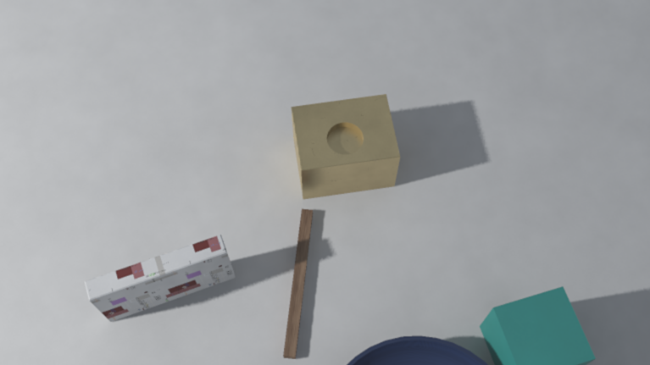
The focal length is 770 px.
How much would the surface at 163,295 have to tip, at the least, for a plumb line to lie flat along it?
0 deg

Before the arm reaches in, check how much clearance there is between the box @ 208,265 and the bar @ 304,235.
4.5 cm

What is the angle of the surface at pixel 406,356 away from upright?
44 deg

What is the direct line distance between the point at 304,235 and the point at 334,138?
8.1 cm

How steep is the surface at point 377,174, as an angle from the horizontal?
90 deg

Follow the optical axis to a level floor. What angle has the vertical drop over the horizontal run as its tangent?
65 deg

